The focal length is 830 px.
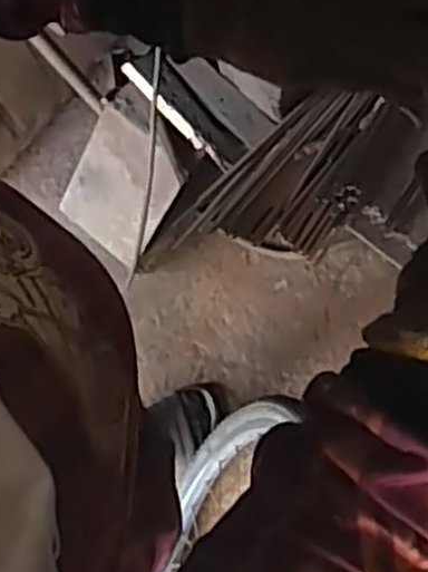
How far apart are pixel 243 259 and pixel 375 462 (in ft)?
3.357

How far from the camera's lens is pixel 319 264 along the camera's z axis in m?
1.336

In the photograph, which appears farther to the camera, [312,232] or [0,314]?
[312,232]

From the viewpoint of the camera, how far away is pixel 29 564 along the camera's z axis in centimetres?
22.7

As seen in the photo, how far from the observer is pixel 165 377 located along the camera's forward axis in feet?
4.363

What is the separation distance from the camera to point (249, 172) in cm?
96.5

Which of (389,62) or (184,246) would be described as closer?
(389,62)

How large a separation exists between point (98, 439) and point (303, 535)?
9.6 centimetres

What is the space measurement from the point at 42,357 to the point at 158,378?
3.236 ft

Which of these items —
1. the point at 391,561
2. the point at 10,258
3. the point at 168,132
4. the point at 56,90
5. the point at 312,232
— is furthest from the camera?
the point at 56,90

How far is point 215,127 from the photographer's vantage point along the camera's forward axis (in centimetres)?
113.3

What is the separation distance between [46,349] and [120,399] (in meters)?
0.064

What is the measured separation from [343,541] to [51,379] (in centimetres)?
13.4

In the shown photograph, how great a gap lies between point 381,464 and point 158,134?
853 millimetres

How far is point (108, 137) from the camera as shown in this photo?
118.7 centimetres

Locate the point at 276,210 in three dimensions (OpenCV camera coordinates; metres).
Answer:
(0.072, -0.087, 0.941)

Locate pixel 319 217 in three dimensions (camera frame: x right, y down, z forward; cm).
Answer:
(11.9, -7.7, 92.8)

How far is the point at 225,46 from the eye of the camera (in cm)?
35.7

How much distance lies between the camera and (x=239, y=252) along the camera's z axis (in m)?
1.351

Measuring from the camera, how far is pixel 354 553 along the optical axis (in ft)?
1.083

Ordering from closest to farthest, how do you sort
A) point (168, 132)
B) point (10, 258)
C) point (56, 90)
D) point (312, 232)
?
point (10, 258)
point (312, 232)
point (168, 132)
point (56, 90)

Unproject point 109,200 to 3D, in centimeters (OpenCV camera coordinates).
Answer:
(-15.4, -12.9, 124.2)

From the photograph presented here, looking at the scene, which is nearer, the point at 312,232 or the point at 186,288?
the point at 312,232
